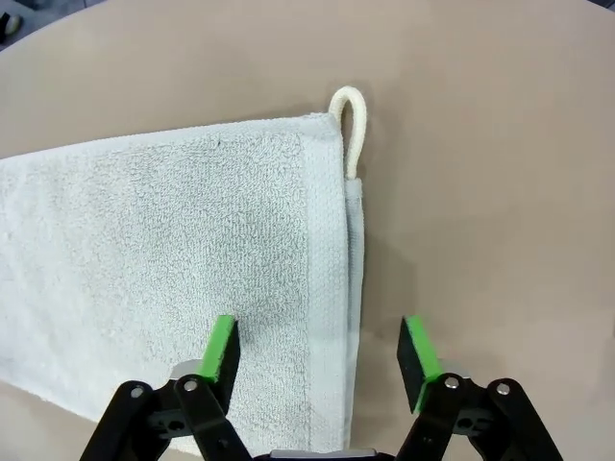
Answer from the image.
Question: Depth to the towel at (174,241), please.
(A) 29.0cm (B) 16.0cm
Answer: B

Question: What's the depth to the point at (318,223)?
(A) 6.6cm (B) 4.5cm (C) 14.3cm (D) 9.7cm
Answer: C

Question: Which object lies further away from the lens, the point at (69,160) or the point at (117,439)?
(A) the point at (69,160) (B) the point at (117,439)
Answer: A

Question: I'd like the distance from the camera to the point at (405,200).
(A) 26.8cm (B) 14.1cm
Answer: B

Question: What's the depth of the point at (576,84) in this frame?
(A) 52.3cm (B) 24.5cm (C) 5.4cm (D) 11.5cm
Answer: D

